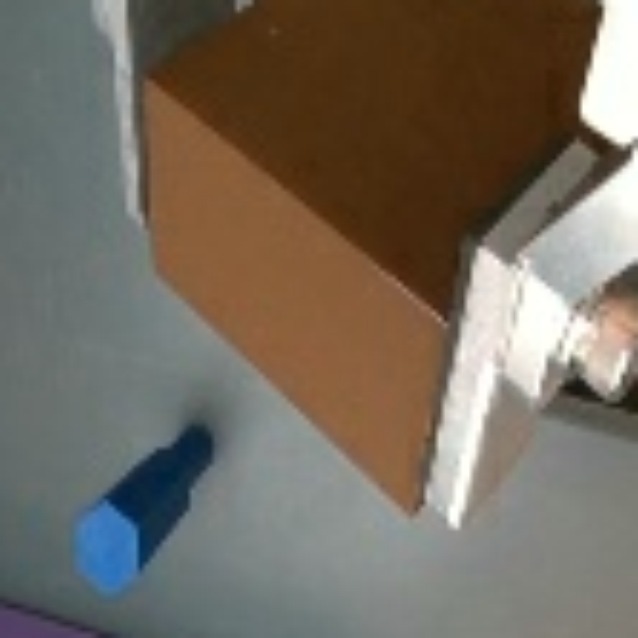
- How far is point <112, 583> from where the picture was taken?
- 26.8 centimetres
- For my depth test, please say which of point <560, 278> and point <2, 112> is the farther object.
- point <2, 112>
- Checking: how far is point <48, 77> from point <2, 112>?
- 2.3 centimetres
- Say how far point <347, 20> is from point <112, 583>.
- 15.7 centimetres
- What is the depth value of point <347, 20>?
- 16.8 centimetres
- What's the camera depth reading for point <284, 600>?
- 36.6 centimetres
- If you measured straight from point <284, 600> to point <560, 278> with a ruler, what would you get?
- 27.7 centimetres
